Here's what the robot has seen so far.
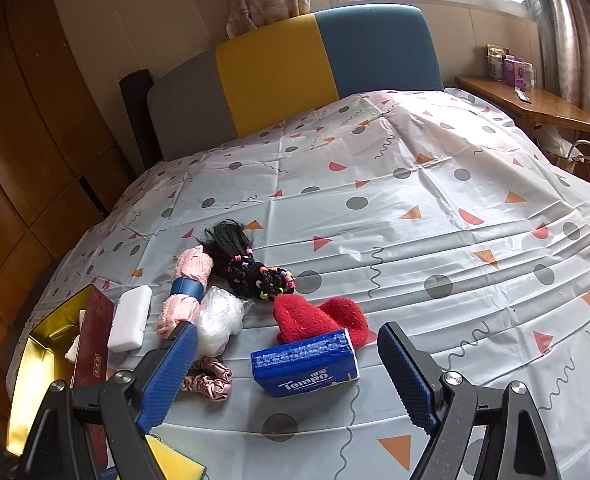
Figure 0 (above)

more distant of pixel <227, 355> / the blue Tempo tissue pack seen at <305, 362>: pixel <227, 355>
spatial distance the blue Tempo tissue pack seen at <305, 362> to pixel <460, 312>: 0.152 m
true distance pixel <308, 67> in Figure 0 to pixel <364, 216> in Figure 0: 0.652 m
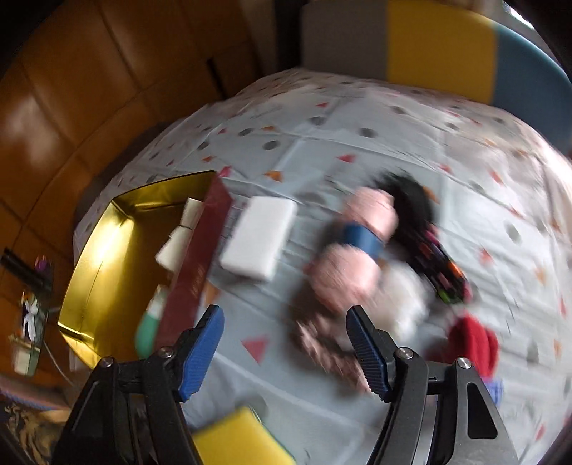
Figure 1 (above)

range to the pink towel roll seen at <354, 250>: 0.174 m
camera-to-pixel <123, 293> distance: 0.261 m
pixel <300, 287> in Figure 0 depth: 0.274 m
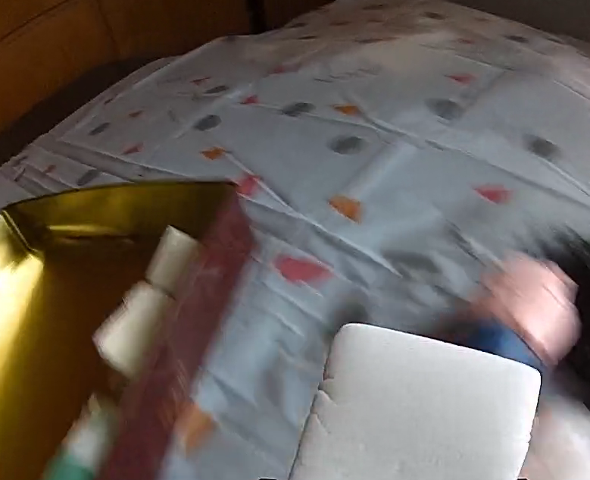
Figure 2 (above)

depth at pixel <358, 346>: 0.119 m
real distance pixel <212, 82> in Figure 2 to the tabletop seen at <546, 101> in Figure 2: 0.407 m
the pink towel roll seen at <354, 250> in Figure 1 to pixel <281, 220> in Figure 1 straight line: 0.092 m
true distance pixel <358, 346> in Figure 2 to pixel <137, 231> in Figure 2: 0.288 m
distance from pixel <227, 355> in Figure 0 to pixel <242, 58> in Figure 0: 0.898 m
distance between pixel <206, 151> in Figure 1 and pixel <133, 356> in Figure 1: 0.390 m
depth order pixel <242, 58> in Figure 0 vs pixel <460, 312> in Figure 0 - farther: pixel <242, 58> in Figure 0
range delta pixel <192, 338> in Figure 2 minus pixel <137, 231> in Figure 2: -0.112 m
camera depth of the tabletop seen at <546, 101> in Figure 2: 0.417 m
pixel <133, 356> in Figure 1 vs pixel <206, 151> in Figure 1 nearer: pixel <133, 356> in Figure 1
